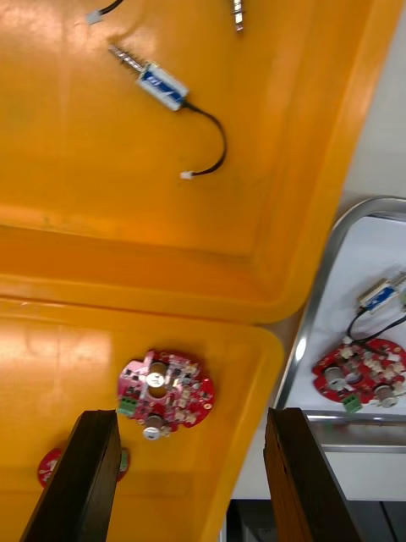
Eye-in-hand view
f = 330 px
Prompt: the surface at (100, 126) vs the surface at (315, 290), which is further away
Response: surface at (315, 290)

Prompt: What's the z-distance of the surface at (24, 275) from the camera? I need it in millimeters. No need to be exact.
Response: 196

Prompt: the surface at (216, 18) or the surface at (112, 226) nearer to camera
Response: surface at (216, 18)

